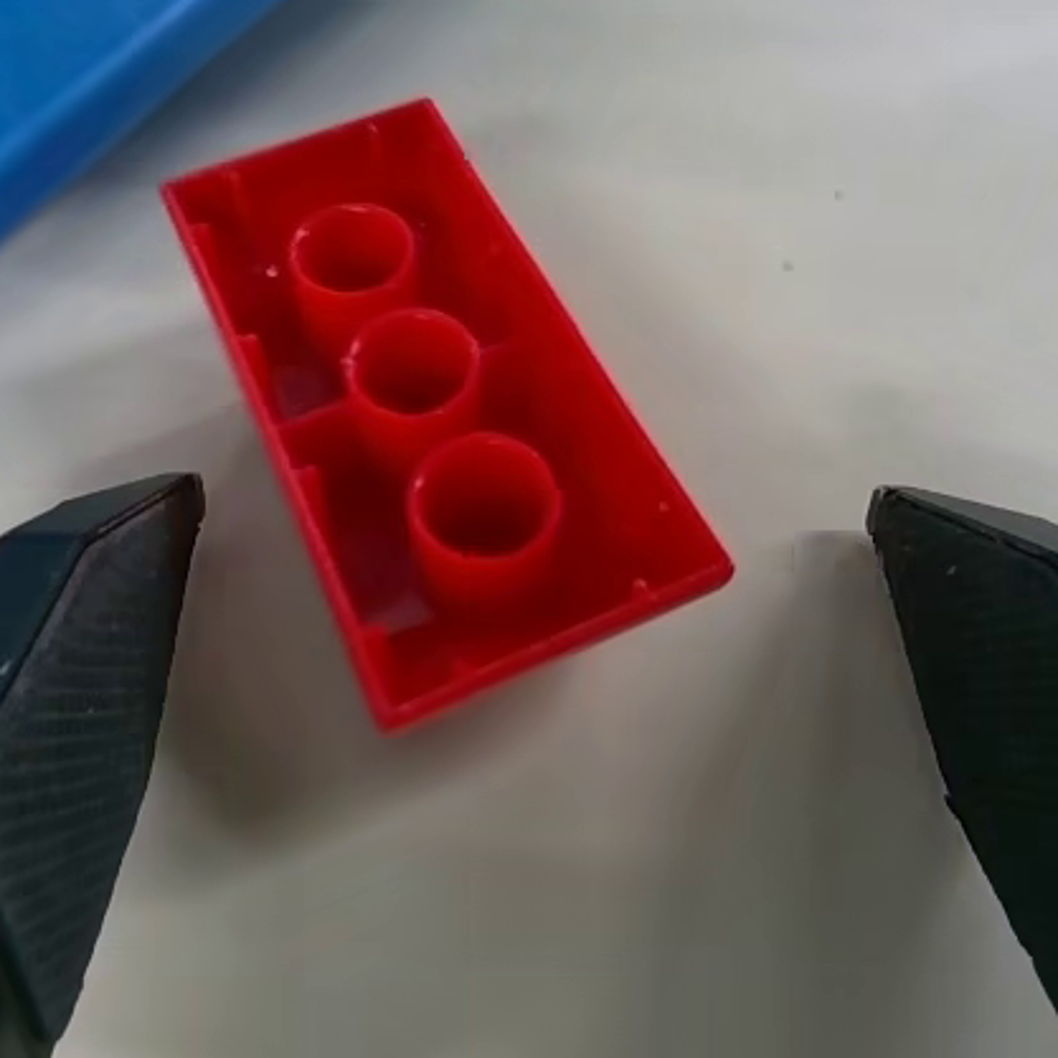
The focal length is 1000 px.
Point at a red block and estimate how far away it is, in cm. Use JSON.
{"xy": [496, 518], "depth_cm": 9.5}
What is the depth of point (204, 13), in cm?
11.3
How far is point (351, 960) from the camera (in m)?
0.089
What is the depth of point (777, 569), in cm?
10.8
